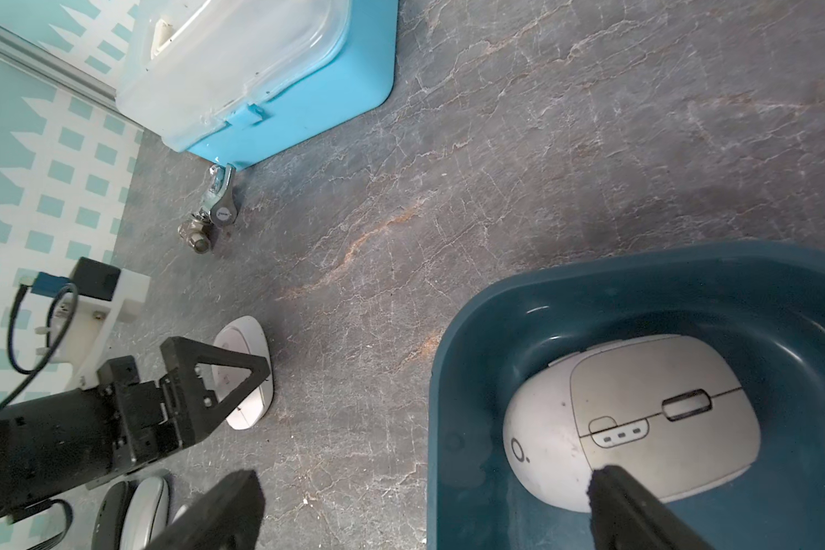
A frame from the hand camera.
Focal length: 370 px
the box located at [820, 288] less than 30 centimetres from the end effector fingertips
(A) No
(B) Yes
(B)

